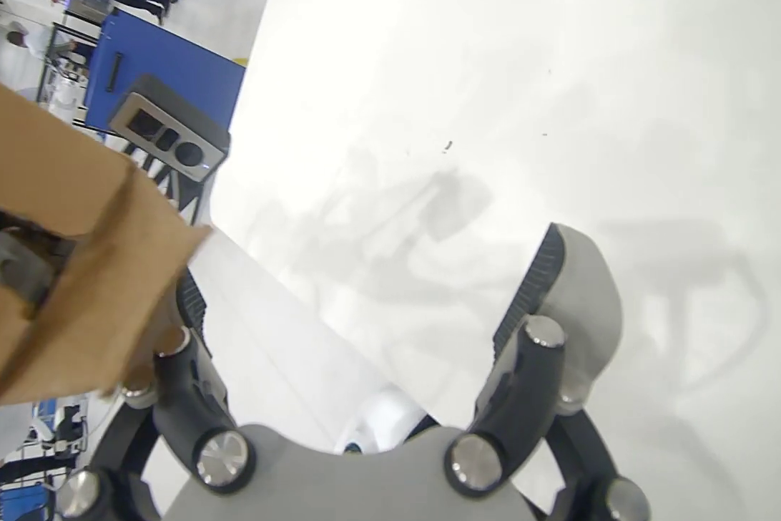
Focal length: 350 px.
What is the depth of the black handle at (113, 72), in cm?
120.0
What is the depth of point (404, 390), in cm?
28.6
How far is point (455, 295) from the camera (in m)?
0.266
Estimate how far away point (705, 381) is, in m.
0.164
